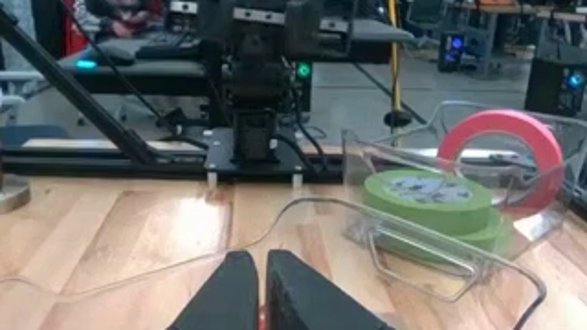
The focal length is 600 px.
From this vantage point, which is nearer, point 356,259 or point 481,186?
point 356,259

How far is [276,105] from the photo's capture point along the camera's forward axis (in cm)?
75.2

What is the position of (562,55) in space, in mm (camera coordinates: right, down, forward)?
(2220, -913, 5371)

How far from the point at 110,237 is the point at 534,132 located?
0.439 m

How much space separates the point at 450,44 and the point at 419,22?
38.2 cm

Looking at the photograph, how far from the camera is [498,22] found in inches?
239.38

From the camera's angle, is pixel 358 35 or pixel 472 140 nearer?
pixel 472 140

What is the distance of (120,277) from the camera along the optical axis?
0.506 m

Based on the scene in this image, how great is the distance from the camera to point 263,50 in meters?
0.600

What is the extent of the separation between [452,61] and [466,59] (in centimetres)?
13.5

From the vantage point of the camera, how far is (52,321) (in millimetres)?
432

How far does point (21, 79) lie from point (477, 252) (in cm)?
52.9

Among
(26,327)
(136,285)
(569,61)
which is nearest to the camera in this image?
(26,327)

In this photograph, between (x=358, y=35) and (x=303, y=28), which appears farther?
(x=358, y=35)

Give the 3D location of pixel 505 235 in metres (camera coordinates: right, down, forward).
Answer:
(0.197, 0.067, 0.597)

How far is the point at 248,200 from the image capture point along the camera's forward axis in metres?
0.701

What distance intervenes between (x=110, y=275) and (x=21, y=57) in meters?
0.349

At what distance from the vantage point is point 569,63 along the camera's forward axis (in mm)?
5259

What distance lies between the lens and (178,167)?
2.501 feet

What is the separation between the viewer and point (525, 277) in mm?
558

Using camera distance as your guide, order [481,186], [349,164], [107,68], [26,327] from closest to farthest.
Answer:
1. [26,327]
2. [481,186]
3. [349,164]
4. [107,68]

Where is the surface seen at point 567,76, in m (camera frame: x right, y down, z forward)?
(2.203, -0.723, 5.226)

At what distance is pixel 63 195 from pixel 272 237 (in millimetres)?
269
